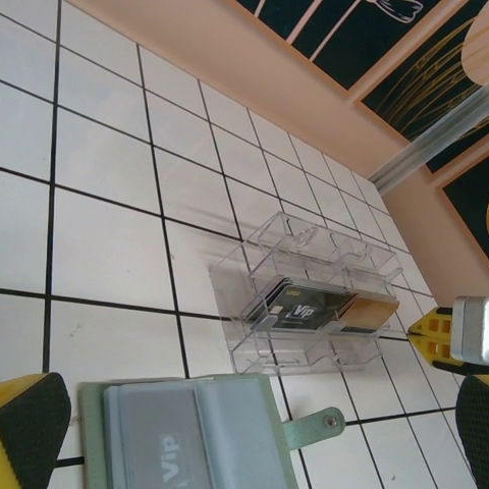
In 3D, how far are the fingertips from the pale grey card @ x=152, y=433? Roughly is fine. Answer: 18 centimeters.
wrist cam: the card holder @ x=238, y=448 above or below the jaws' center line, how far
Roughly is fine. Answer: Down: 18 centimeters.
The card holder @ x=238, y=448 on the left side of the tool? Reply YES or NO. Answer: YES.
By how much should the gripper move forward to bring its tips level with the card holder @ x=238, y=448? Roughly is fine. Answer: 12 centimeters.
